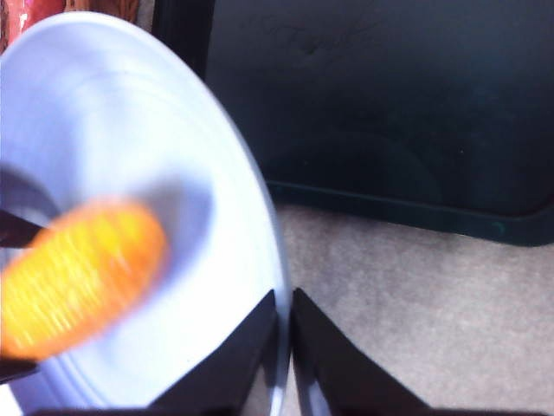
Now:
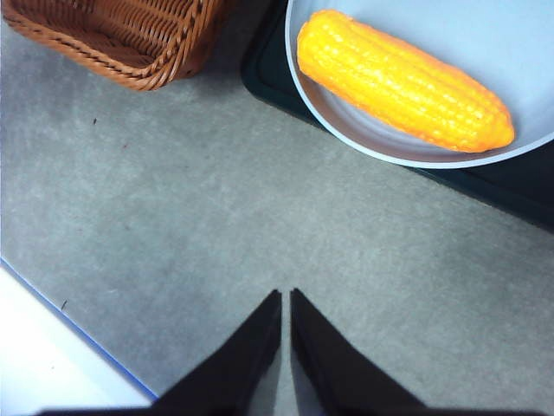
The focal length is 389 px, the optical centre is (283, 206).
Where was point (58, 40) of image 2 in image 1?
out of view
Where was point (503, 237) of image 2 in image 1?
[434, 261]
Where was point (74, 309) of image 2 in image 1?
out of view
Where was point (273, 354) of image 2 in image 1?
on the gripper
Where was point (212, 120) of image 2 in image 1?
hidden
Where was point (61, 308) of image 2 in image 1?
out of view
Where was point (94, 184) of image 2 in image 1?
hidden
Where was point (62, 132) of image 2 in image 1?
hidden
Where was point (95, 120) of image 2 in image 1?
hidden
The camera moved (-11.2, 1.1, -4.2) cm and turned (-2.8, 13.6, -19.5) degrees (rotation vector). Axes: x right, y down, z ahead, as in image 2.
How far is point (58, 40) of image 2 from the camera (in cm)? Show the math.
Same point in image 1: out of view, so can't triangulate
Estimated depth ≈ 28.0 cm
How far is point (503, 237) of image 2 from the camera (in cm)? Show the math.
Same point in image 1: (434, 261)
Lens distortion: small
Without the rotation = (434, 261) rotated by (2.8, -13.6, 19.5) degrees = (314, 269)
Disparity in x = 314 - 503 = -189 px
Pixels from centre = 314 - 283 = 31 px
Depth = (focal length * move right - pixels from centre * move ahead) / disparity = (389 * (-11.2) - 31 * (-4.2)) / (-189) = (-4356.8 - (-130.2)) / (-189) = -4226.6 / (-189) = 22.4 cm
